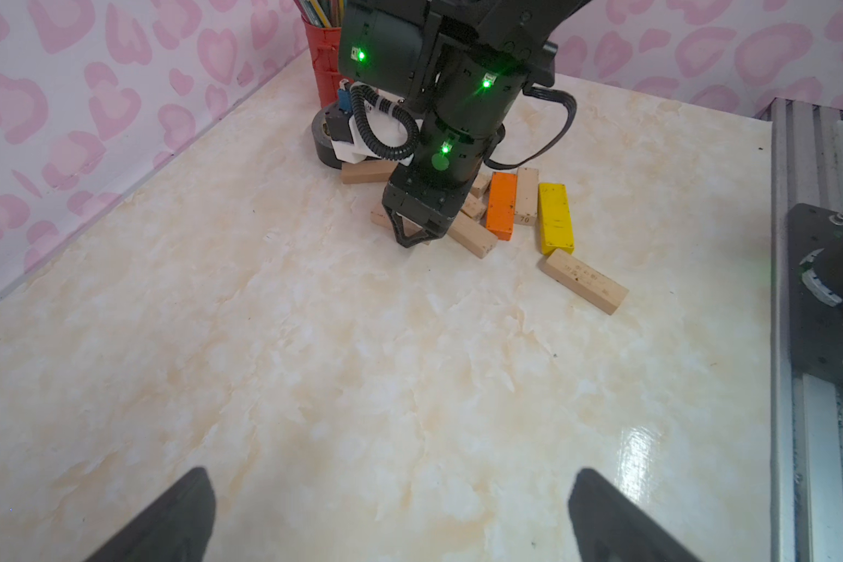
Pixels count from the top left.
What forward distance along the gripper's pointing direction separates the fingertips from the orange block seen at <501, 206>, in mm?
341
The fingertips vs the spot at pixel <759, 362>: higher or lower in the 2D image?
lower
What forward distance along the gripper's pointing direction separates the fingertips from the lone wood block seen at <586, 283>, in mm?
253
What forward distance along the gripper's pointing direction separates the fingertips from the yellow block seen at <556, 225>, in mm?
313
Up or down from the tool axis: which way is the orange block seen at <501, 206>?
down
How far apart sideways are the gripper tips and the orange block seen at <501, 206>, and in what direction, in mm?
124 right
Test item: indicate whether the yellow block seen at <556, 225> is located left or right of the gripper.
right
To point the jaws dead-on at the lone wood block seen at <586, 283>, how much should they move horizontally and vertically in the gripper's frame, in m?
0.189 right and 0.076 down
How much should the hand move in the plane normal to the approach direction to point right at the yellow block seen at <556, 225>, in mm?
178 right and 43 down
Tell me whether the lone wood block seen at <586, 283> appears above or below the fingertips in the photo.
above
